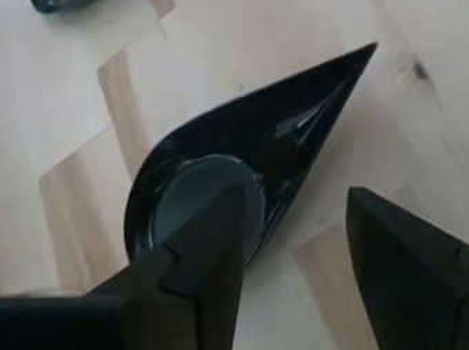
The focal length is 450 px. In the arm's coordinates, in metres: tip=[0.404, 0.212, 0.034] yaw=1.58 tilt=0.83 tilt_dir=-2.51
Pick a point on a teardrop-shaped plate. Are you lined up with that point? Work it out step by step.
Teardrop-shaped plate: pixel (248, 145)
Where the gripper would land if it went straight down: (335, 211)
Gap right in the image ≈ -0.017 m
Gap up in the image ≈ 0.018 m
Image right, in the arm's axes = (cos(yaw), sin(yaw)) = (cos(1.58), sin(1.58)) = (-0.009, 1.000)
Image up, in the arm's axes = (-sin(yaw), cos(yaw)) = (-1.000, -0.009)
Move = gap right × image right + gap up × image up = -0.017 × (-0.009, 1.000) + 0.018 × (-1.000, -0.009) = (-0.018, -0.017) m
Target = tip + move = (0.404, 0.212) + (-0.018, -0.017) = (0.386, 0.195) m
Length of the move = √((-0.018)² + (-0.017)²) = 0.025 m
Lined up (within 0.02 m)? 0.025 ≥ 0.02, so no
